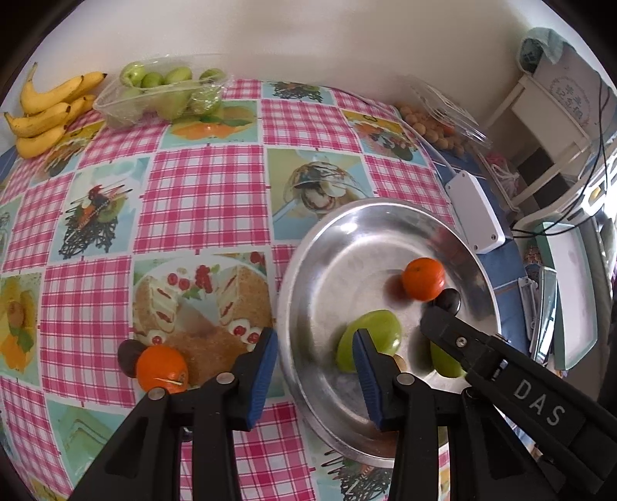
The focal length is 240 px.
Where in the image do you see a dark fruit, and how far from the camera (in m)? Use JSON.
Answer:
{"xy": [127, 356], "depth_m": 0.120}

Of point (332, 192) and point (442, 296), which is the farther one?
point (332, 192)

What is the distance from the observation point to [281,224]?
20.9 cm

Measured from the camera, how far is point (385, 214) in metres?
0.21

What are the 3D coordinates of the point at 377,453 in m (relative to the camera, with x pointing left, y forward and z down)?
(-0.047, 0.130, 0.132)

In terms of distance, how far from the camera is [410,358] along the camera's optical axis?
0.640 ft

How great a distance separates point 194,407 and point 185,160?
23.6 cm

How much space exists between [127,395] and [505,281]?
480 millimetres

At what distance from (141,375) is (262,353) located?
0.305ft

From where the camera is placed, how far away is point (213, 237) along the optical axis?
0.19 meters

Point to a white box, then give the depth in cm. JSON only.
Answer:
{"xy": [476, 212], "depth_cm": 26.1}

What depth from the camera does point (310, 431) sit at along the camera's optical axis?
5.96 inches

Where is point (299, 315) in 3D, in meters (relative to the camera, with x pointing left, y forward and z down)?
(0.009, 0.169, 0.032)

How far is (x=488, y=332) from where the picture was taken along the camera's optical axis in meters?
0.20

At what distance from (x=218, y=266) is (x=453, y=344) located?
0.17 meters

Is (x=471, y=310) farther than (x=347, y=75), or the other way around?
(x=347, y=75)

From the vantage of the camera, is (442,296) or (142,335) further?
(442,296)

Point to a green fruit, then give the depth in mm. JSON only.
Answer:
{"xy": [375, 326], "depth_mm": 161}

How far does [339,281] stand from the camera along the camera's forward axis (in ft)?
0.66

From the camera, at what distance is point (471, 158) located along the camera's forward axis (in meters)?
0.40
